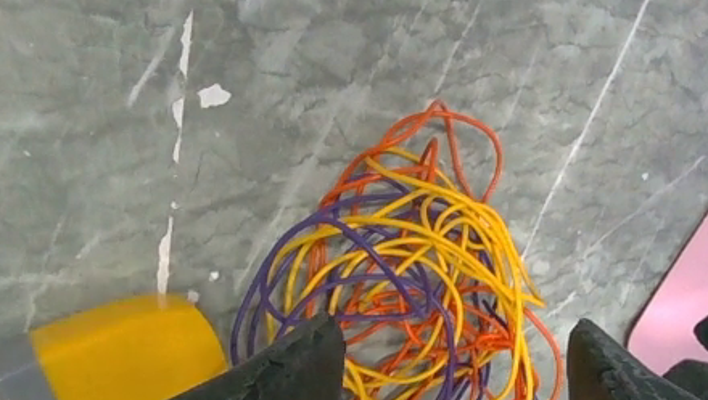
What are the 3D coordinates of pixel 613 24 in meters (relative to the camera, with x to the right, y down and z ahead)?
(0.110, -0.075, 0.286)

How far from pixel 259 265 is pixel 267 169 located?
1.21 inches

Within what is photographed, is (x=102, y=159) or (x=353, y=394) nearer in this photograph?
(x=102, y=159)

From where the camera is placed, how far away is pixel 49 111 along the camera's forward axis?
195mm

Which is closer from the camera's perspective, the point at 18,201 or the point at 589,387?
the point at 589,387

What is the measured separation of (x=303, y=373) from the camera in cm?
11.7

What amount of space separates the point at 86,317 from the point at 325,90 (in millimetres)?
96

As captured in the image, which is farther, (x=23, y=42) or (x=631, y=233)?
(x=631, y=233)

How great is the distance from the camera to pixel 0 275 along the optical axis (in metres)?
0.20

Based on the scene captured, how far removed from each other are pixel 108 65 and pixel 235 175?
0.148ft

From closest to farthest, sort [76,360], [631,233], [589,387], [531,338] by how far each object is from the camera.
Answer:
[589,387], [76,360], [531,338], [631,233]

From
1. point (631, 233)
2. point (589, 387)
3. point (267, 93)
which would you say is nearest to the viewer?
point (589, 387)

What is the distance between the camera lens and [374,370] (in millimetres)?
237

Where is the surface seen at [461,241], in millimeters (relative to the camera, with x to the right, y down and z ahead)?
(38, 15, 239)

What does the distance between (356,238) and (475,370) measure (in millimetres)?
79

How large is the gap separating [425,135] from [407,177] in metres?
0.02

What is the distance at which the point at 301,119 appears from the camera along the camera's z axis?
22.7 cm

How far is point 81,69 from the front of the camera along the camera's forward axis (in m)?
0.20

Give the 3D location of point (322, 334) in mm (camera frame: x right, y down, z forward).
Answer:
(-5, 25, 131)

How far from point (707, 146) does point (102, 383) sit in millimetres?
292

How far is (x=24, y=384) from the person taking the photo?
0.595 ft

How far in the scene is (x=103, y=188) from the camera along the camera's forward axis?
0.669 ft

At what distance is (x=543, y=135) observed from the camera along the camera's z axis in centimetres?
27.7
